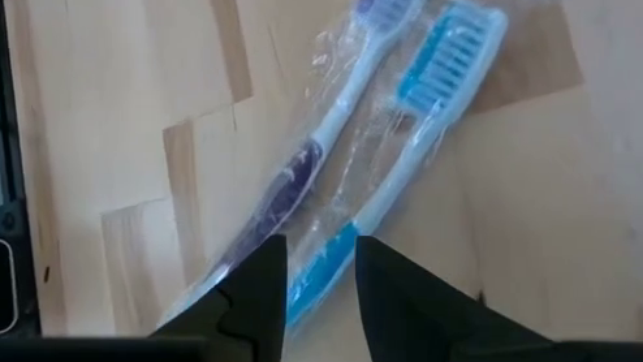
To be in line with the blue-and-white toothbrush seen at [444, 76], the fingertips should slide 31 millimeters right.
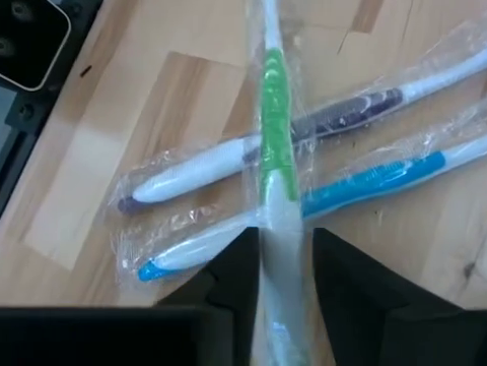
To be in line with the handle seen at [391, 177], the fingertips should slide 34 millimeters right.
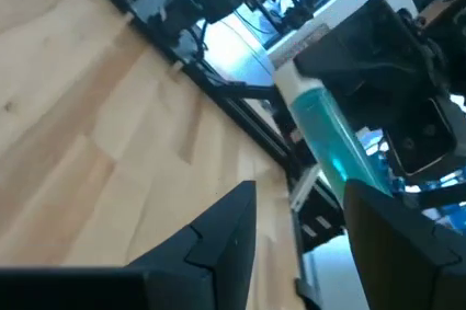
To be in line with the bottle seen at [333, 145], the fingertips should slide 20 millimeters right.
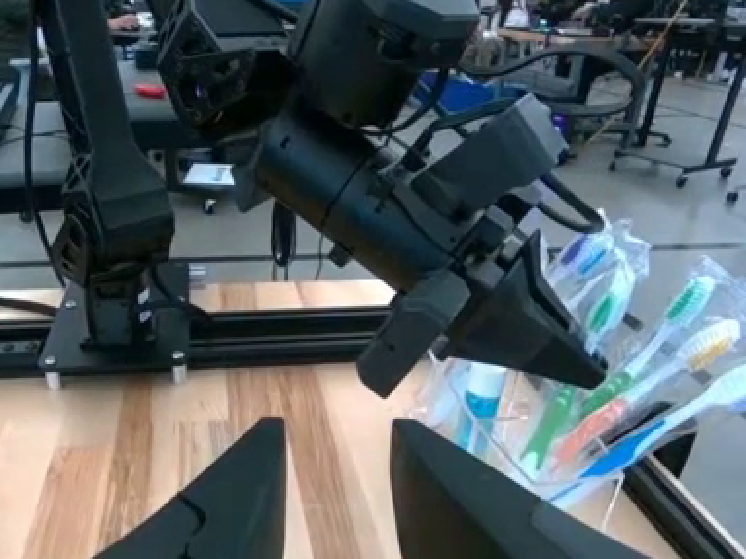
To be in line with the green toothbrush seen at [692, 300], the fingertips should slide 197 millimeters right.
